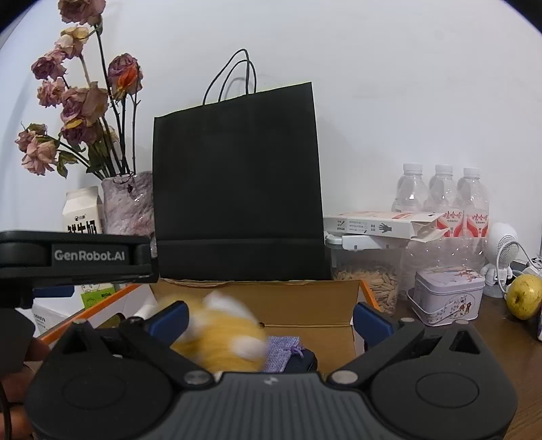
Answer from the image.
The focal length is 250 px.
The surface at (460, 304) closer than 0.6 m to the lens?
Yes
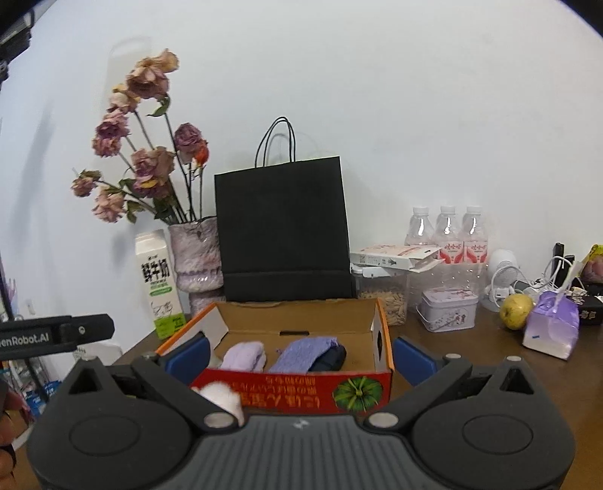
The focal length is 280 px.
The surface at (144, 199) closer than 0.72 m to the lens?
Yes
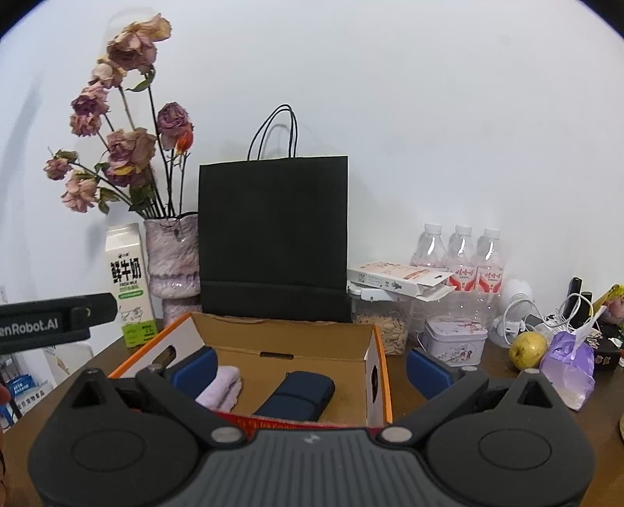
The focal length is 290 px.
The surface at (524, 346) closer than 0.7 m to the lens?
Yes
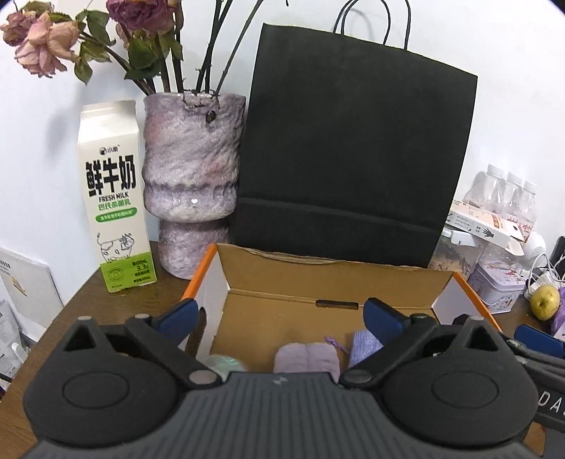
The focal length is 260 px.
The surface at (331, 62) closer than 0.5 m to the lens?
Yes
